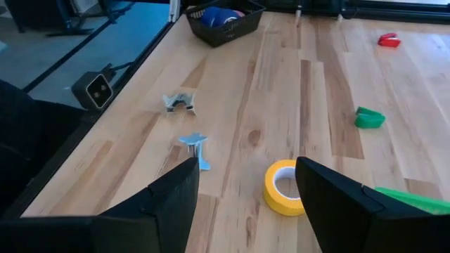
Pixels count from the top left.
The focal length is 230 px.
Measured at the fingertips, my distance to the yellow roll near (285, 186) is 197 mm.
